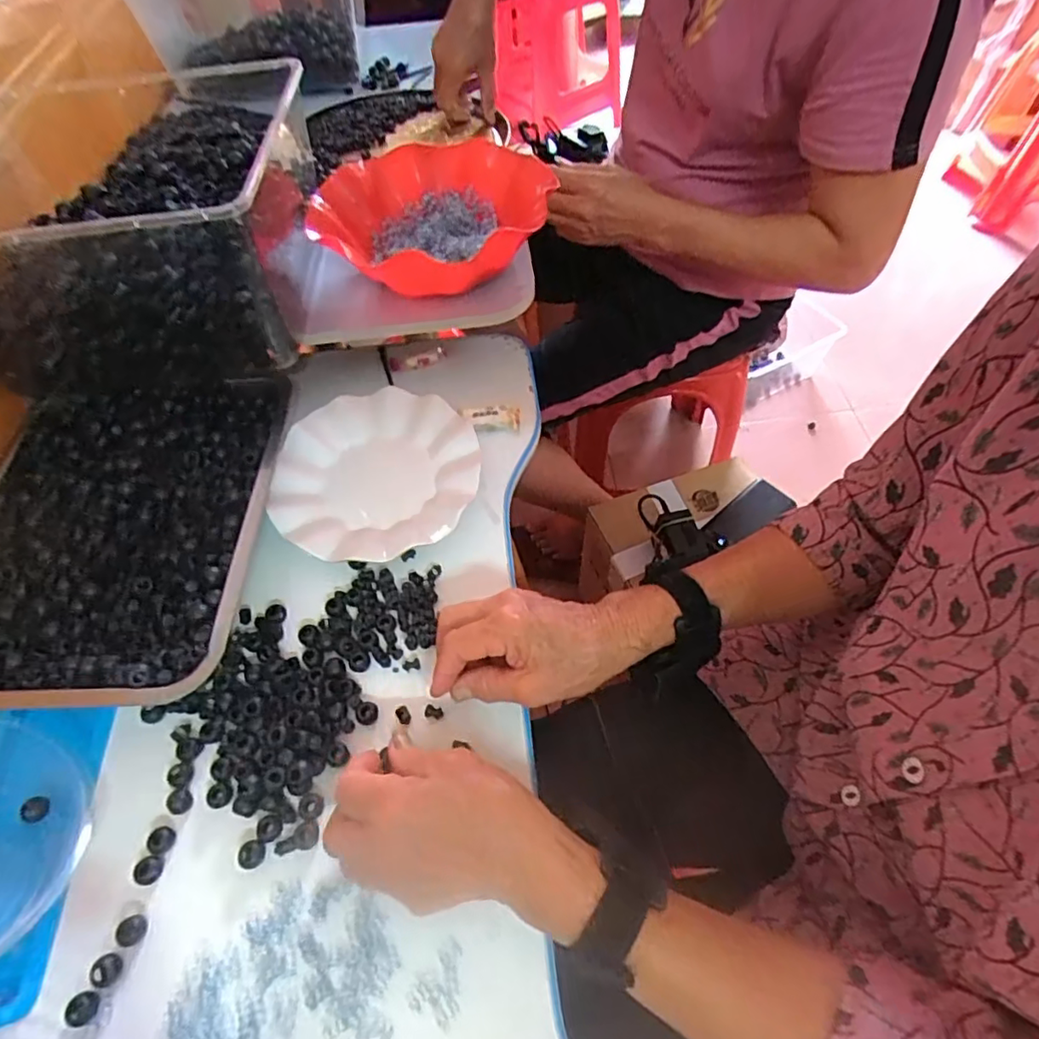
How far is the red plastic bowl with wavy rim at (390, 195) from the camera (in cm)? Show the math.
Edge pixels: (305, 230), (546, 209)
Real size ≈ 23.2 cm
Size in pixels = √((546 − 305)² + (230 − 209)²) = 242 px
Focal length ≈ 580 px
Distance from the camera = focal length × real size / size in pixels = 580 × 23.2 / 242 = 55.6 cm
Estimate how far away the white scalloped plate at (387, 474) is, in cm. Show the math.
Edge pixels: (271, 480), (480, 480)
Real size ≈ 18.5 cm
Size in pixels = 480 − 271 = 209 px
Distance from the camera = focal length × real size / size in pixels = 580 × 18.5 / 209 = 51.3 cm
